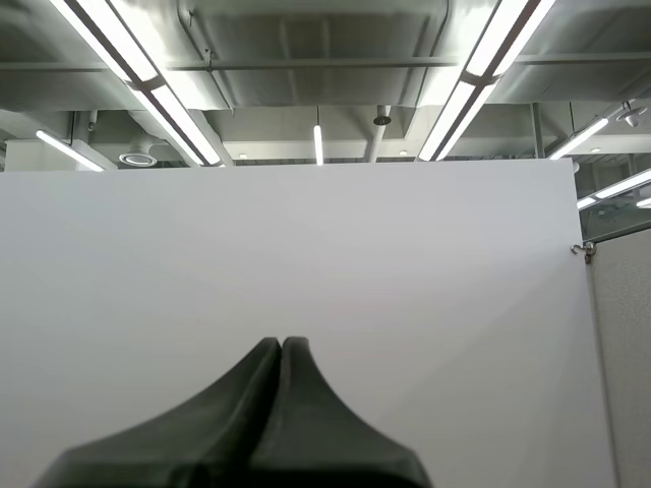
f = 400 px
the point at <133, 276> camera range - 64.4 cm
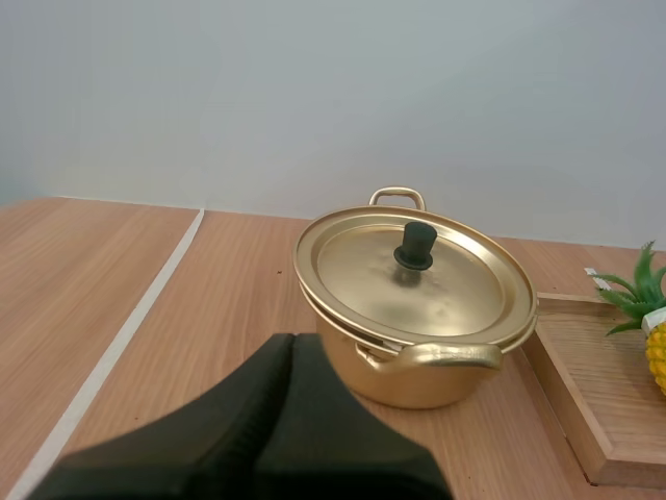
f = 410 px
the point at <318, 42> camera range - 39.7 cm
